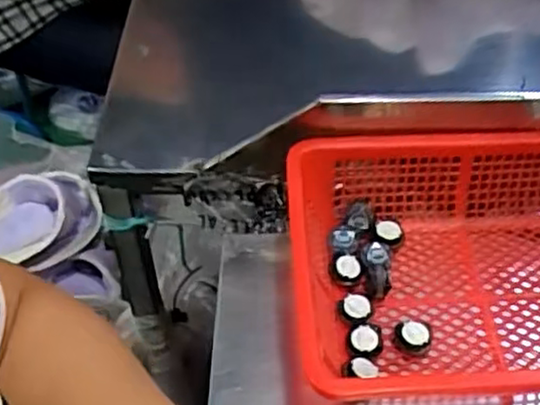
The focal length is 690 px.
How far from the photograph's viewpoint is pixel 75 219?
3.543 feet

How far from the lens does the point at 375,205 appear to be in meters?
0.59

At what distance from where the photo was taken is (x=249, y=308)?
54.7 centimetres

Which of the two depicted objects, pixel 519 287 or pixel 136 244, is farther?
pixel 136 244

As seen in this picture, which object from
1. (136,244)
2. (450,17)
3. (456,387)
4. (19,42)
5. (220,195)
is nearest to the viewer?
(456,387)

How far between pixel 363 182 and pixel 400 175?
0.03 m

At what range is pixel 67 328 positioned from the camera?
0.39m

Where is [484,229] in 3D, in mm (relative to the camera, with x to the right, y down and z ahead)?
(186, 24, 592)

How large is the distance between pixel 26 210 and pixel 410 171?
684mm

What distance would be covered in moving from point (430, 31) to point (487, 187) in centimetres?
41.2

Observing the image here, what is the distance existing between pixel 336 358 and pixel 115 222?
284 millimetres

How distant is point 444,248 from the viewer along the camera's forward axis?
58.3 cm

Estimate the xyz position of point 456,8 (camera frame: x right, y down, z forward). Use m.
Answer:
(0.248, -0.259, 0.911)

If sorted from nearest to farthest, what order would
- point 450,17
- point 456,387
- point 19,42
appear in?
point 456,387
point 450,17
point 19,42

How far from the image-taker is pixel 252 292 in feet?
1.83

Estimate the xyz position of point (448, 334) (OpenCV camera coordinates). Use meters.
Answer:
(0.139, 0.102, 0.532)

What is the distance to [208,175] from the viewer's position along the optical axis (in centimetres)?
63.3

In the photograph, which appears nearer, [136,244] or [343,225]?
[343,225]

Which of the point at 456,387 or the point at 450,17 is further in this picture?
the point at 450,17

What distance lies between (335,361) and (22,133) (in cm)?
83.4

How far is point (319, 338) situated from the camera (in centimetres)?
51.7

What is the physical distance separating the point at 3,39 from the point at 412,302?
0.83 metres

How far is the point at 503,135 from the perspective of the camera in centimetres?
56.9
